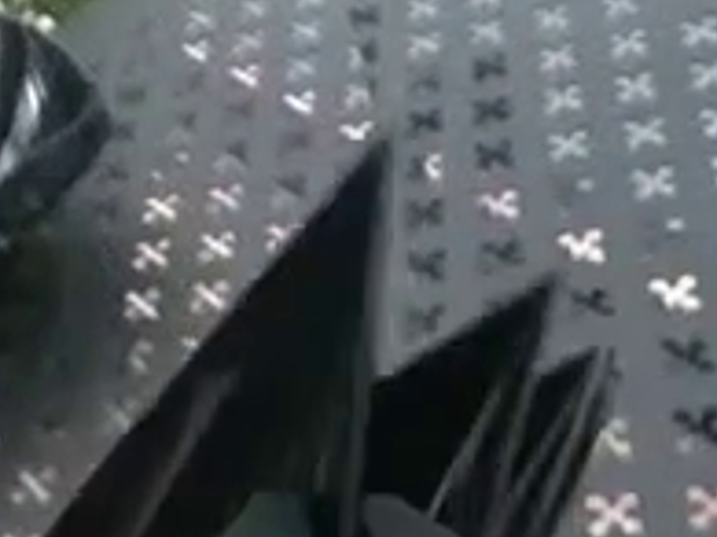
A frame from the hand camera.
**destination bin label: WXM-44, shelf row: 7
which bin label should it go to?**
WXM-44

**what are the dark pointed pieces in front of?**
a grey surface with rows of small cross shapes

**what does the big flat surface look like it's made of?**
It looks like metal.

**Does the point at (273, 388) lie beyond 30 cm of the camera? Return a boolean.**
false

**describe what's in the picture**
Black pointed pieces stick up in front of a grey surface covered in rows of small cross shapes, with a glossy dark object at the top left.

